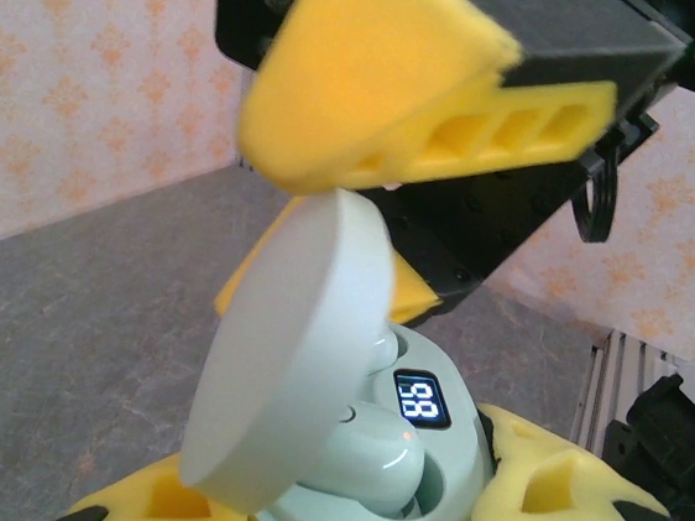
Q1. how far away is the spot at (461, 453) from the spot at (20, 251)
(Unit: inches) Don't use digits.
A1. Twenty-seven inches.

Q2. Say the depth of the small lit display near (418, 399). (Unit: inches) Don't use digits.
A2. Three inches.

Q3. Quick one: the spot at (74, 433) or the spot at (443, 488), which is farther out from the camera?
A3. The spot at (74, 433).

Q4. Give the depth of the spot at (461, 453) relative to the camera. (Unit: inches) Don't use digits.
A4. Three inches.

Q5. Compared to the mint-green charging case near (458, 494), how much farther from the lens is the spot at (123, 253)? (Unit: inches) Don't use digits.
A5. Twenty-three inches.

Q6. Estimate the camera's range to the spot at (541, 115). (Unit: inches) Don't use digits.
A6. Three inches.

